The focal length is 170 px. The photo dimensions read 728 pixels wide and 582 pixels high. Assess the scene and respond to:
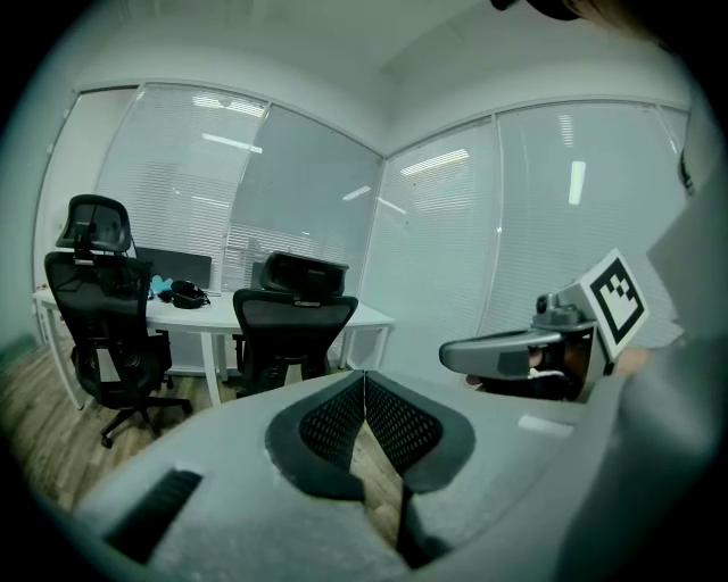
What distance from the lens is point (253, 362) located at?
27.84 inches

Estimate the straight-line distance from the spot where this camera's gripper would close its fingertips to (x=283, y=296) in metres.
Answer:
0.553

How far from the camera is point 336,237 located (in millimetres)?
1557

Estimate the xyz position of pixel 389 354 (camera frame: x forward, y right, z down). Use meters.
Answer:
(1.378, 0.208, 0.564)

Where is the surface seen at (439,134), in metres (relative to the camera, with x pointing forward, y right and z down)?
(1.143, 0.657, -1.345)

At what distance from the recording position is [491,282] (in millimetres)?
845

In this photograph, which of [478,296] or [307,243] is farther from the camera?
[307,243]

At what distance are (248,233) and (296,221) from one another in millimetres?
393

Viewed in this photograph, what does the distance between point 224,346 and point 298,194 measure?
1382 mm

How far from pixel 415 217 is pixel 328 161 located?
3.128ft

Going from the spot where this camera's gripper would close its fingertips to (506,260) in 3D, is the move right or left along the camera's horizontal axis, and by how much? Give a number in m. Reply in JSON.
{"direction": "right", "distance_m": 0.777}

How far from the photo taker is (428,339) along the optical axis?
44.38 inches

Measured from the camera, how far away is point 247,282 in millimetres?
1183

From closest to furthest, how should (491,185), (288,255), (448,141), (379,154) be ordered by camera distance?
1. (288,255)
2. (491,185)
3. (448,141)
4. (379,154)

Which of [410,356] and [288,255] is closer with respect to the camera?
[288,255]

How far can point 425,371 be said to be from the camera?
1.103m

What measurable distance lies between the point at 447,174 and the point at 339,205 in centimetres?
96.5

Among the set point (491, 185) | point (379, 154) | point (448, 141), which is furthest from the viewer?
point (379, 154)

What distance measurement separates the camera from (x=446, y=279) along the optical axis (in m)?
1.069

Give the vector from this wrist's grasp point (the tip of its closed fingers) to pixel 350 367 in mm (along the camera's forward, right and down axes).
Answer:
(1644, -159, 822)

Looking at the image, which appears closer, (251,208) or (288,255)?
(288,255)

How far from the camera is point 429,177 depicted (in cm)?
121.8

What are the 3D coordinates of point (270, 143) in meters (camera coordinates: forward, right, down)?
(1.040, -0.764, -1.161)

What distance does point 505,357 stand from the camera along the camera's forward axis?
87mm

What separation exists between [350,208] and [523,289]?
151.9 centimetres

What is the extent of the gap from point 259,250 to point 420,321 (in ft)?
4.345

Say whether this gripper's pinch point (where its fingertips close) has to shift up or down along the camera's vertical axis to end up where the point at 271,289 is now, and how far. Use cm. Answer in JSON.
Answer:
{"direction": "up", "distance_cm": 4.5}
